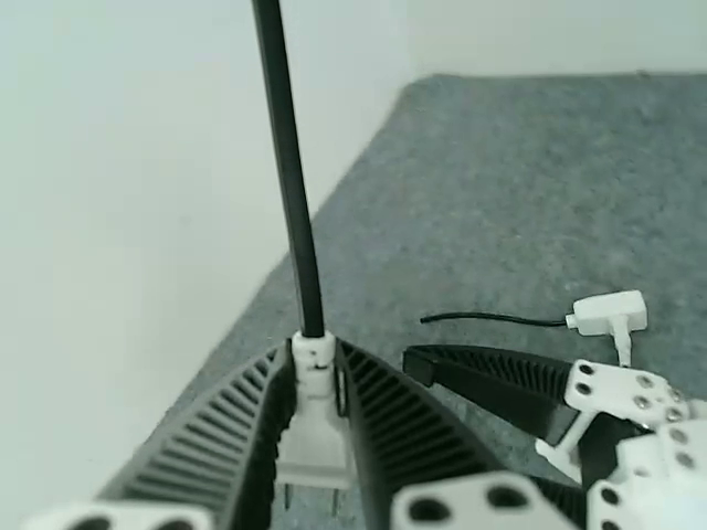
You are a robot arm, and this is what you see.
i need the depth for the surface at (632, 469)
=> 14.7 centimeters
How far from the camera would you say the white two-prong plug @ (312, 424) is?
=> 12.4 centimeters
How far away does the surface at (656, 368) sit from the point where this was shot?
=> 37.9 centimeters
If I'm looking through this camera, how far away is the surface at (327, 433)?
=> 12.5 centimeters
